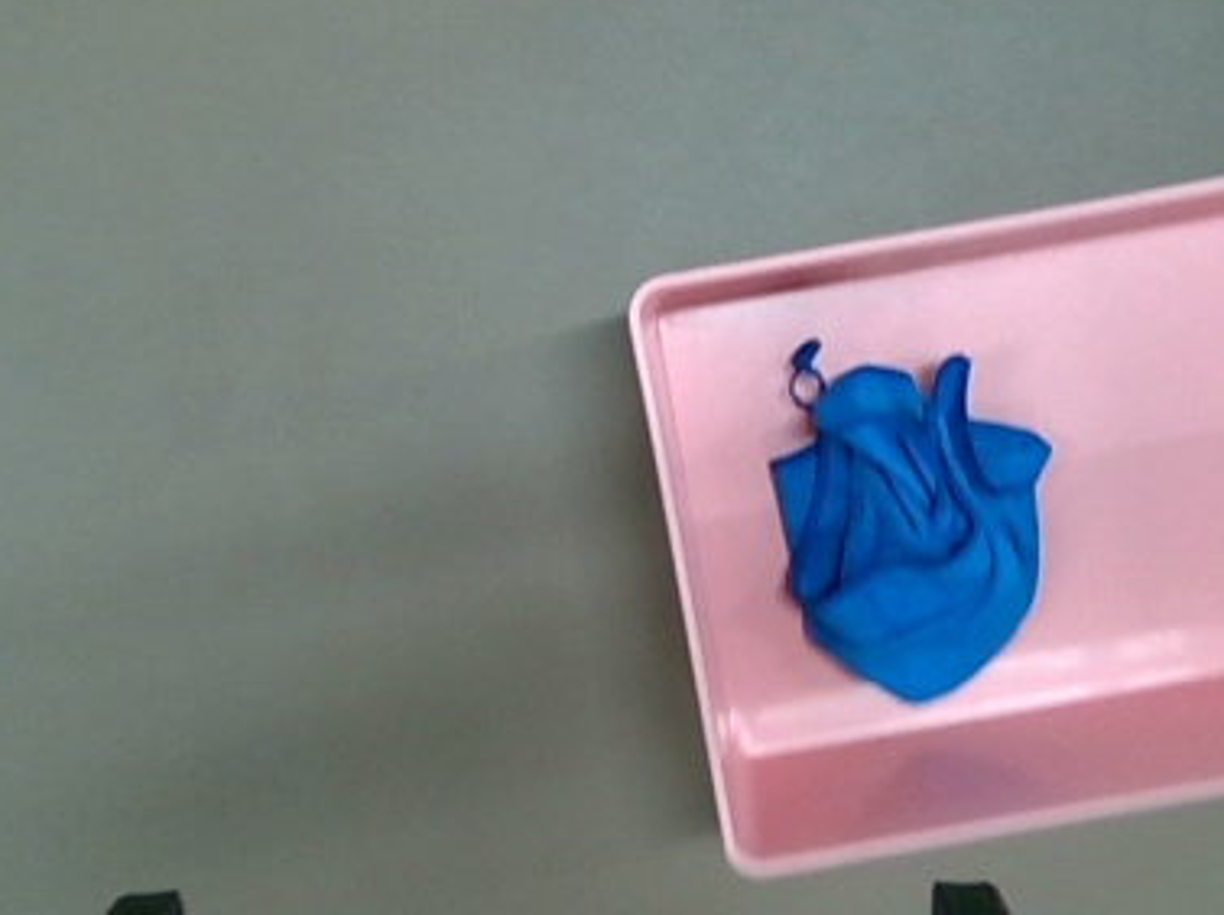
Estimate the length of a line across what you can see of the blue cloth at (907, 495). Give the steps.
Real size ≈ 13.9 cm
Edges: (889, 690), (918, 389)
Size in the image = √((918 − 889)² + (690 − 389)²) = 302 px
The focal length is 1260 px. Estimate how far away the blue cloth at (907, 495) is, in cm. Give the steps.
Depth = focal length × real size / size in the image = 1260 × 13.9 / 302 = 58.0 cm
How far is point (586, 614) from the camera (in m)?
0.590
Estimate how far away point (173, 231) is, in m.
0.567
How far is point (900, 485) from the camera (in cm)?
54.6
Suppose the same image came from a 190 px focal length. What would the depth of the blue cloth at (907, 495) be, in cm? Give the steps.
Depth = focal length × real size / size in the image = 190 × 13.9 / 302 = 8.7 cm
